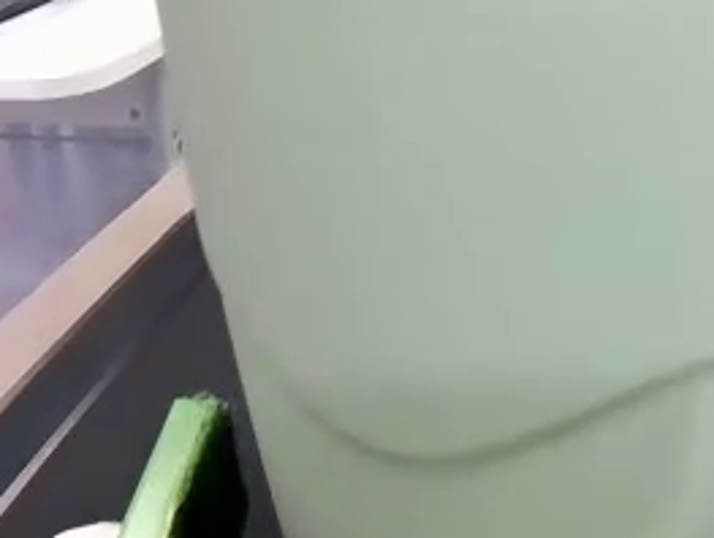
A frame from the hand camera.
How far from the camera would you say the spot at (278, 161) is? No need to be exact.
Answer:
3 inches.
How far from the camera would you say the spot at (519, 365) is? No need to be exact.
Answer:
3 inches.
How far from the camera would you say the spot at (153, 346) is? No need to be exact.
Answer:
13 inches.
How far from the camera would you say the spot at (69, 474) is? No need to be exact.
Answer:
11 inches.
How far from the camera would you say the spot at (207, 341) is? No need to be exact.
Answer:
13 inches.
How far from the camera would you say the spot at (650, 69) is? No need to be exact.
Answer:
3 inches.
